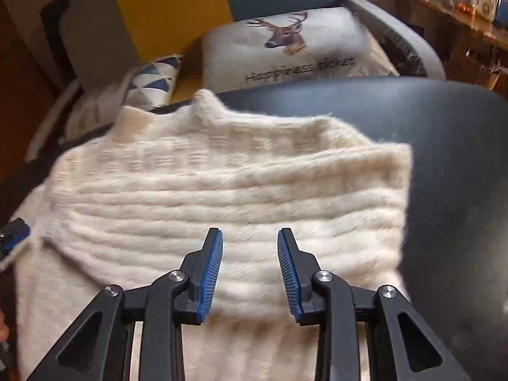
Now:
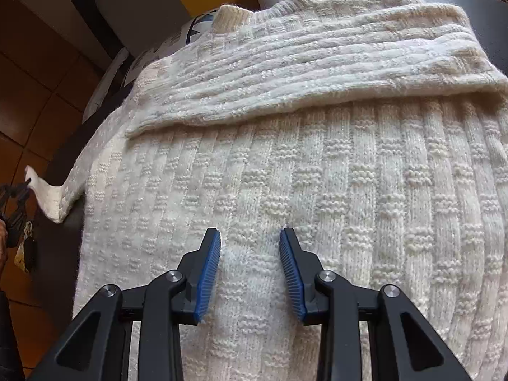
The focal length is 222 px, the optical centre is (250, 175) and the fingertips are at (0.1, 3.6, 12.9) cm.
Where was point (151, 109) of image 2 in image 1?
[57, 223]
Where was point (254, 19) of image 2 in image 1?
[153, 130]
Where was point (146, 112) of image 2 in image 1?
[52, 222]
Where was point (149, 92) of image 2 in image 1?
[56, 198]
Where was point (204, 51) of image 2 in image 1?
[102, 162]
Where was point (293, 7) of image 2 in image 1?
[188, 125]
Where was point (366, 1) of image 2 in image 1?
[273, 129]
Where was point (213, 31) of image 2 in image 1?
[113, 137]
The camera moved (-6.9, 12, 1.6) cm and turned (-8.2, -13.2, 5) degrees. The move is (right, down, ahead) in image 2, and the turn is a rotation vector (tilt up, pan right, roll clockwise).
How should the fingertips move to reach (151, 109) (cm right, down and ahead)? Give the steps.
Match in image 1: (57, 223)
Lens distortion: too large to triangulate
Estimated depth ≈ 23.7 cm
Right of the camera ≈ -11.7 cm
Down from the camera ≈ -7.8 cm
Offset = (right, down, depth) − fingertips = (-11.7, -7.8, 23.7) − (0.1, 3.6, 12.9) = (-11.8, -11.4, 10.8) cm
If I closed now, would that point be between the fingertips? no
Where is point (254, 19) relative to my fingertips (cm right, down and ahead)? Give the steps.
Match in image 1: (153, 130)
Lens distortion: too large to triangulate
Estimated depth ≈ 23.3 cm
Right of the camera ≈ 0.6 cm
Down from the camera ≈ -19.9 cm
Offset = (right, down, depth) − fingertips = (0.6, -19.9, 23.3) − (0.1, 3.6, 12.9) = (0.5, -23.5, 10.4) cm
If I closed now, would that point be between the fingertips? no
